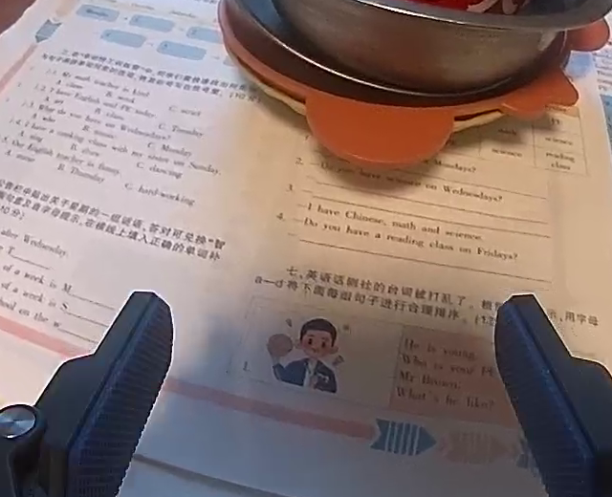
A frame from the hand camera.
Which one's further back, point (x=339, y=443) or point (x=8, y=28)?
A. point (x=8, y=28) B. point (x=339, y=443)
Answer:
A.
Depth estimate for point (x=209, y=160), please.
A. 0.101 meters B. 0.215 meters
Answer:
B.
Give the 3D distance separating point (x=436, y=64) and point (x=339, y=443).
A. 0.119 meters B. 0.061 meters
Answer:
A.
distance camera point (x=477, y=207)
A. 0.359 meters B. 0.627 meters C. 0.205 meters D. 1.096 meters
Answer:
C.
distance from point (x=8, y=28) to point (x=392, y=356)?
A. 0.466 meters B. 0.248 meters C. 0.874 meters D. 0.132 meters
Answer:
B.
